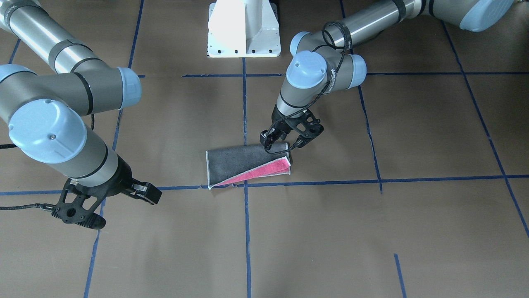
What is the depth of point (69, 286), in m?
0.709
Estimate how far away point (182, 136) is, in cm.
88.6
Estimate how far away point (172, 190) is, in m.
0.818
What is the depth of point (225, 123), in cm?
92.1
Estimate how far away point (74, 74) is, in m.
0.471
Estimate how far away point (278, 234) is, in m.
0.786
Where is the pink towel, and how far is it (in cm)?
(227, 165), 85.0 cm
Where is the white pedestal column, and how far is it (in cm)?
(237, 28), 100.5 cm
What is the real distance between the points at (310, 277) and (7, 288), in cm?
75.2
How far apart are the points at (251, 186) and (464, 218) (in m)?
0.622
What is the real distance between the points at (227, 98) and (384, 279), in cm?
70.5
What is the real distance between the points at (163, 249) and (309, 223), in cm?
39.9
